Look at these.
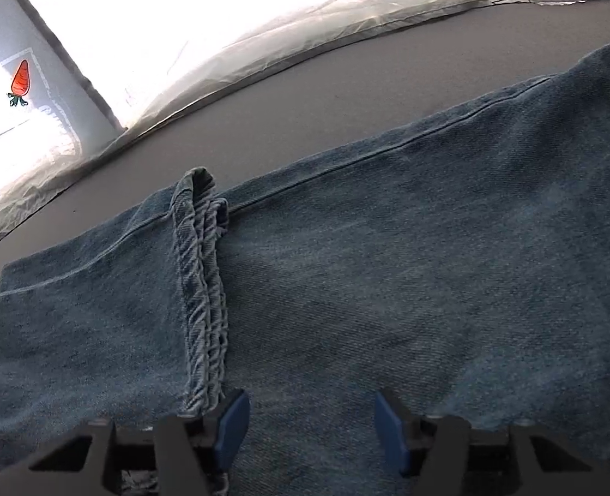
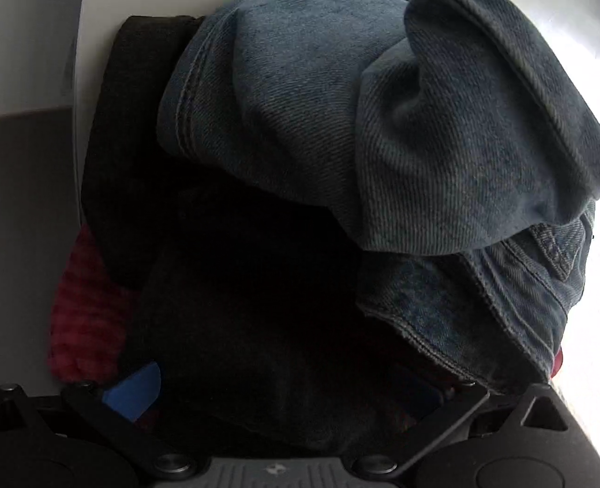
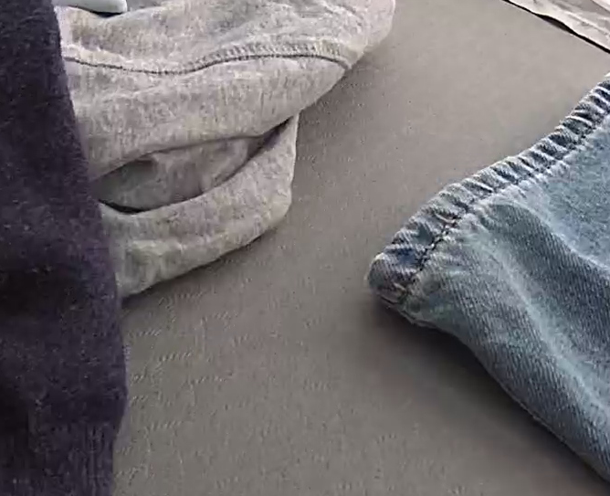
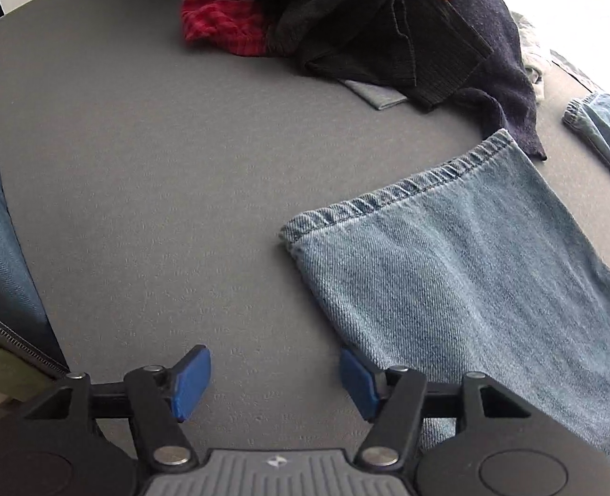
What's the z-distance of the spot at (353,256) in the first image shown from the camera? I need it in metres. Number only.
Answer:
0.232
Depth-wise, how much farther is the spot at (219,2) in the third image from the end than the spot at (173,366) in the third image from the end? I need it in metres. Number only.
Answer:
0.020
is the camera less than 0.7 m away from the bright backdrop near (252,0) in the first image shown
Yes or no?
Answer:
yes
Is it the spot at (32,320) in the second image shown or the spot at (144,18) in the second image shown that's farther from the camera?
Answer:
spot at (32,320) in the second image shown
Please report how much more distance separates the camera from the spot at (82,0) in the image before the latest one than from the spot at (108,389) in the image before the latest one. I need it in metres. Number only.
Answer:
0.042
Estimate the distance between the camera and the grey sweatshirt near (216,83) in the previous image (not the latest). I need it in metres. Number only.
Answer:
0.219
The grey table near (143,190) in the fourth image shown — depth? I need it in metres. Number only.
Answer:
0.223
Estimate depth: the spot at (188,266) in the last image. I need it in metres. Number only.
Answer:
0.196
